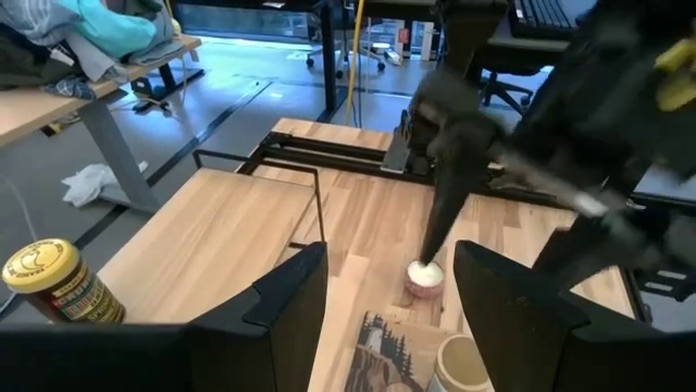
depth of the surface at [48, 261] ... 11 inches
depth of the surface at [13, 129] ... 33 inches
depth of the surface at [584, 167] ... 7 inches
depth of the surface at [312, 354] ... 4 inches
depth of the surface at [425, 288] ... 21 inches
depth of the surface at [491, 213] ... 27 inches
